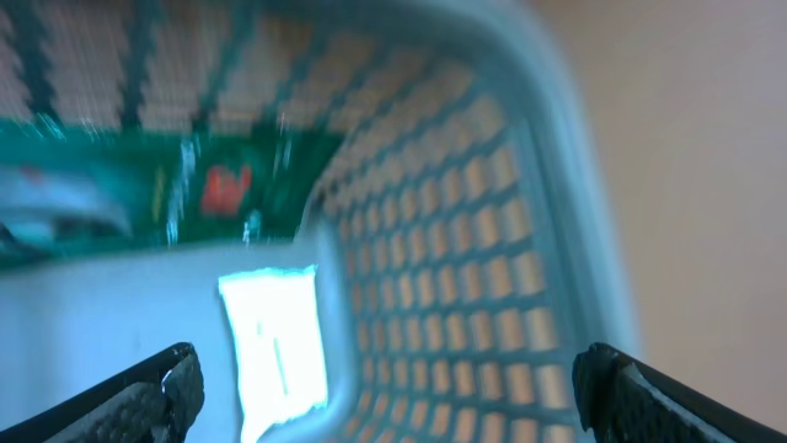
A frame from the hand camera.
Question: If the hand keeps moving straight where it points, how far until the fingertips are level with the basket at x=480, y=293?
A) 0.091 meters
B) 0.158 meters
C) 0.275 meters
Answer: B)

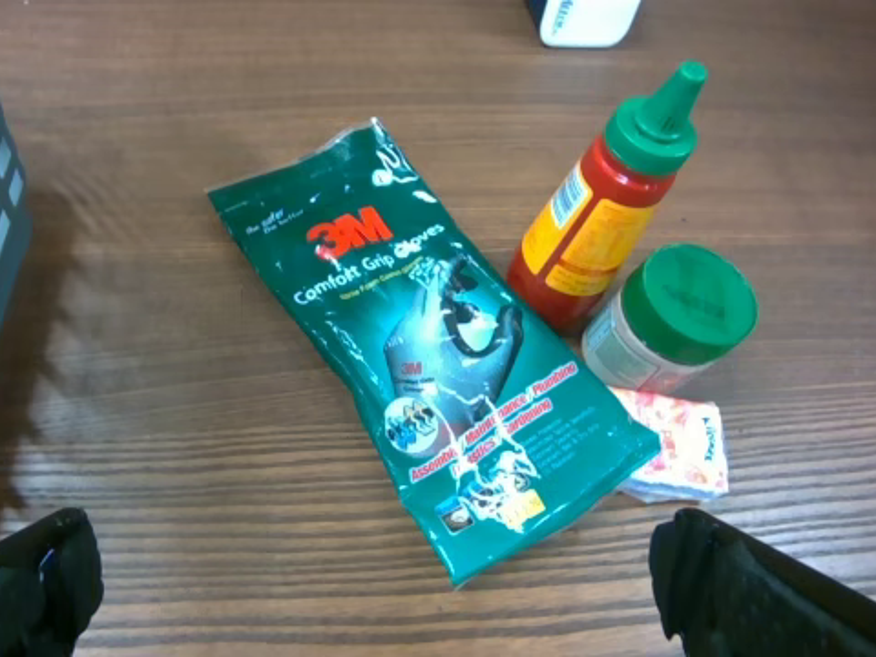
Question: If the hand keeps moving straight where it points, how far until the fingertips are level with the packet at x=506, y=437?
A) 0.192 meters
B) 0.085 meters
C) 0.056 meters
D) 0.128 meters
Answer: A)

